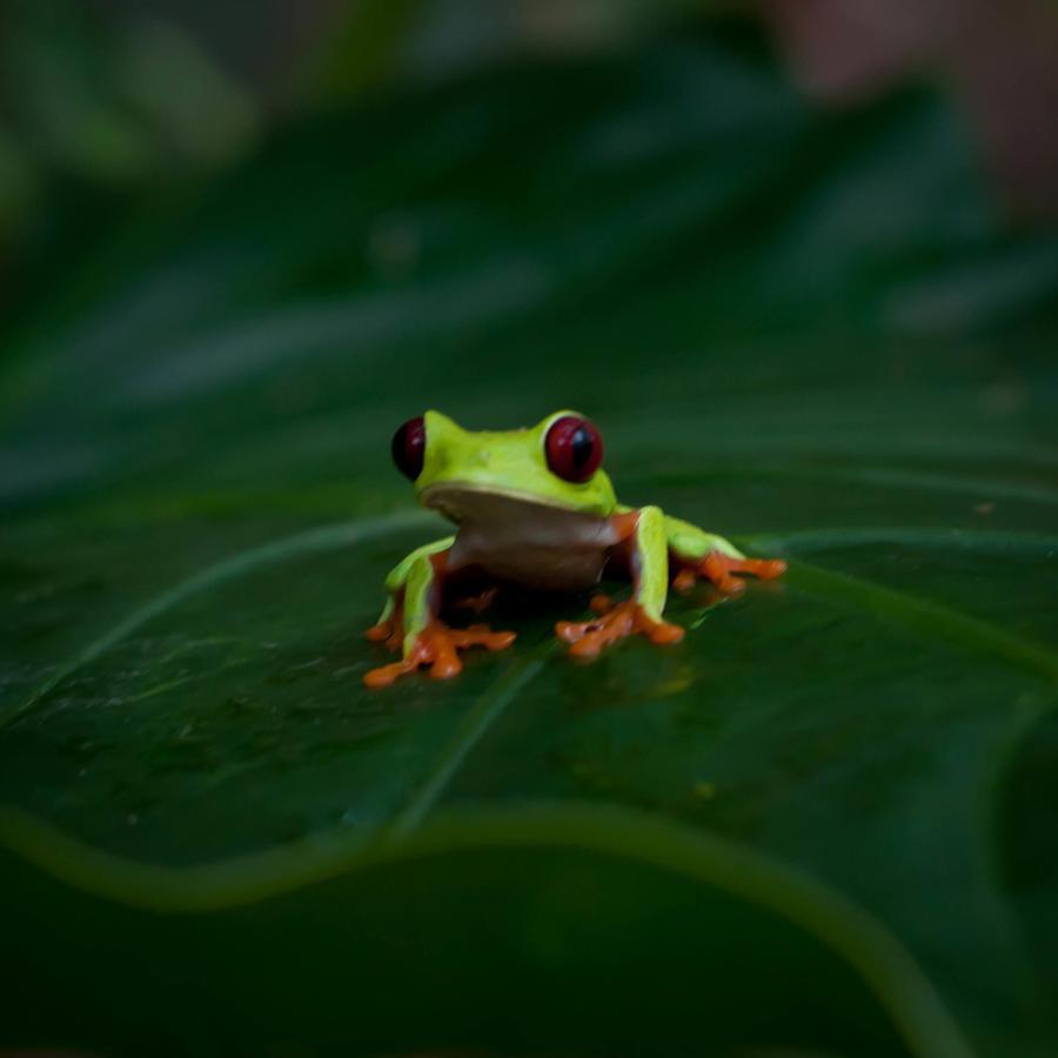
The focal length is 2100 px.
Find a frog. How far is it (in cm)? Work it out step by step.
Location: (536, 543)
Edge pixels: (413, 550), (783, 564)
Apparent size = √((783 − 413)² + (564 − 550)²) = 370 px
Physical size ≈ 3.4 cm
Distance = focal length × physical size ÷ apparent size = 2100 × 3.4 ÷ 370 = 19.3 cm
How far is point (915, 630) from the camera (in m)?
0.167
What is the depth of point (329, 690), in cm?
17.5
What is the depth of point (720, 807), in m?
0.145
